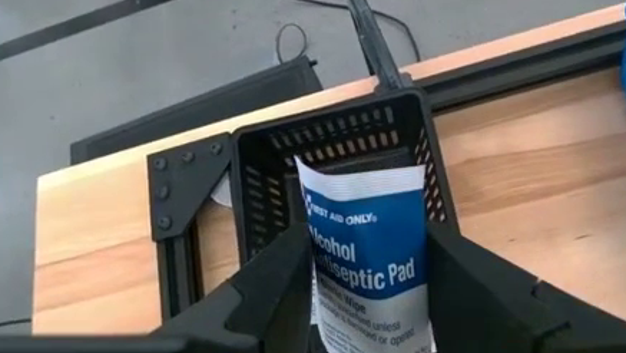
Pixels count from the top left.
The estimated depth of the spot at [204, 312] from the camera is 6.5 centimetres.
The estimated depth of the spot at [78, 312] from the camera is 31.9 centimetres.
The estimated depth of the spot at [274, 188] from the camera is 29.0 centimetres.
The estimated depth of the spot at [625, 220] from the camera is 24.8 centimetres.
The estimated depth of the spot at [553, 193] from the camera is 26.2 centimetres.
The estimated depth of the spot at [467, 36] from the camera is 120.8 centimetres.
